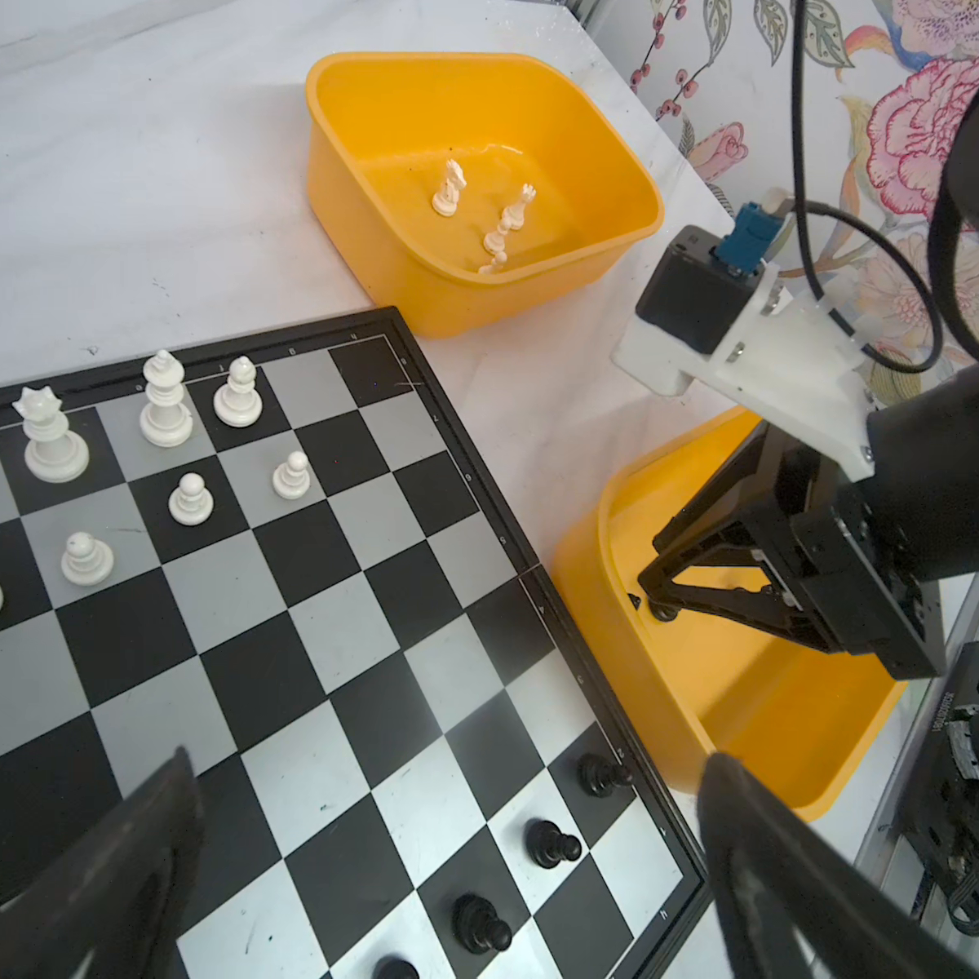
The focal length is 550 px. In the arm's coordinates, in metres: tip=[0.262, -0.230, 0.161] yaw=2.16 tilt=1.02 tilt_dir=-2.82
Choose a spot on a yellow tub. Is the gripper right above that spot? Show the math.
Yellow tub: pixel (407, 113)
Spot straight below the gripper: (305, 797)
Offset right in the image ~ 0.021 m
Offset up in the image ~ 0.382 m
Image right, in the arm's axes = (cos(yaw), sin(yaw)) = (cos(2.16), sin(2.16)) = (-0.556, 0.831)
Image up, in the arm's axes = (-sin(yaw), cos(yaw)) = (-0.831, -0.556)
Move = offset right * image right + offset up * image up = 0.021 * (-0.556, 0.831) + 0.382 * (-0.831, -0.556) = (-0.329, -0.195) m
Target = tip + move = (0.262, -0.230) + (-0.329, -0.195) = (-0.067, -0.425) m
Distance to move = sqrt((-0.329)**2 + (-0.195)**2) = 0.382 m
Lined up (within 0.02 m)? 0.382 >= 0.02, so no
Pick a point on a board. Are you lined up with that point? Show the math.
Board: pixel (337, 637)
Spot straight below the gripper: (305, 797)
Offset right in the image ~ 0.006 m
Offset up in the image ~ 0.055 m
Image right, in the arm's axes = (cos(yaw), sin(yaw)) = (cos(2.16), sin(2.16)) = (-0.556, 0.831)
Image up, in the arm's axes = (-sin(yaw), cos(yaw)) = (-0.831, -0.556)
Move = offset right * image right + offset up * image up = 0.006 * (-0.556, 0.831) + 0.055 * (-0.831, -0.556) = (-0.049, -0.026) m
Target = tip + move = (0.262, -0.230) + (-0.049, -0.026) = (0.213, -0.256) m
Distance to move = sqrt((-0.049)**2 + (-0.026)**2) = 0.055 m
Lined up (within 0.02 m)? 0.055 >= 0.02, so no
